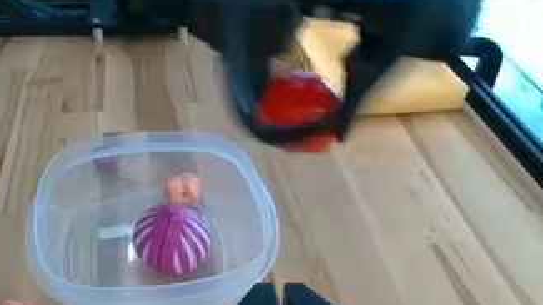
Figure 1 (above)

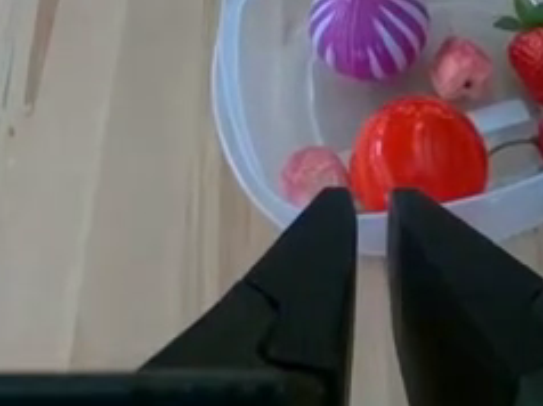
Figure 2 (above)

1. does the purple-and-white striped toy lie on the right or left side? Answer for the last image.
Right
